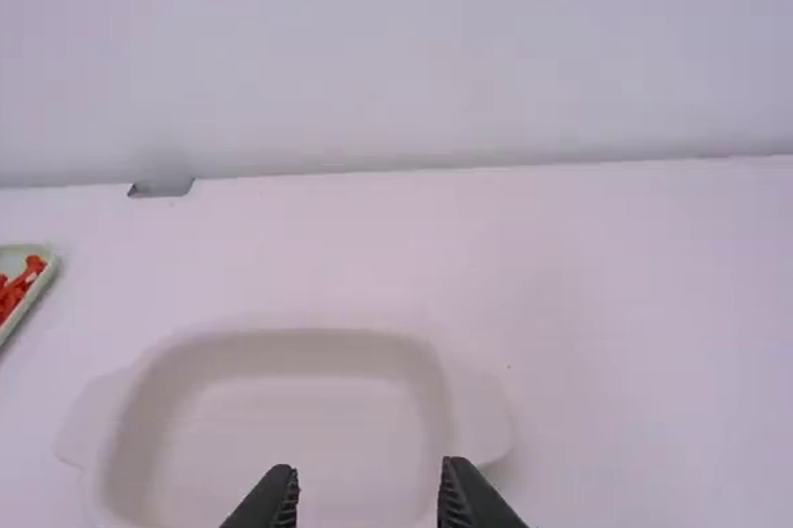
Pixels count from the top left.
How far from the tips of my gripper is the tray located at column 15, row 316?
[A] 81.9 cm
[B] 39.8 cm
B
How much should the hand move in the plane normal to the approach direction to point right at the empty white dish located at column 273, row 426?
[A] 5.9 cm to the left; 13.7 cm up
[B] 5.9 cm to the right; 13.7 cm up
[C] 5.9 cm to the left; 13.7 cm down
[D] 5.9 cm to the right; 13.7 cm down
C
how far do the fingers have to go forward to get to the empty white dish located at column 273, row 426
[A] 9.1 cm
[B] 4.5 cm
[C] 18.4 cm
C
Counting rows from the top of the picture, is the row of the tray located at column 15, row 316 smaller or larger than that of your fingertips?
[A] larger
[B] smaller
B
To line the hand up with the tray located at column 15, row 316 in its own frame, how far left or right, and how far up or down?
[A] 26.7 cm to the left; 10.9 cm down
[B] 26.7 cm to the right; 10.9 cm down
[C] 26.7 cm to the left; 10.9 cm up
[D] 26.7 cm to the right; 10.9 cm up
A
